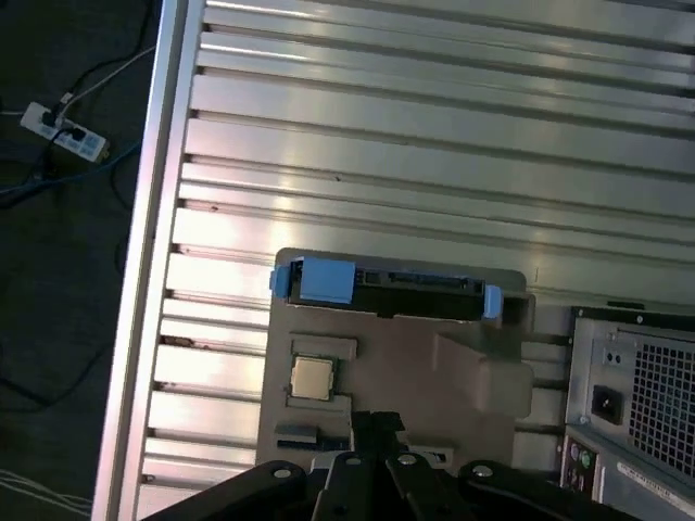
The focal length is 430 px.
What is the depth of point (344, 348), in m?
0.357
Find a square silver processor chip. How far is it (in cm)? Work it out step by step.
Pixel: (312, 373)
Endpoints: (291, 375), (332, 380)
Size in the image = √((332 − 291)² + (380 − 375)²) = 41 px
Physical size ≈ 3.4 cm
Depth = focal length × physical size ÷ size in the image = 430 × 3.4 ÷ 41 = 35.7 cm
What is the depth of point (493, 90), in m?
0.383
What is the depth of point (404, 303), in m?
0.221
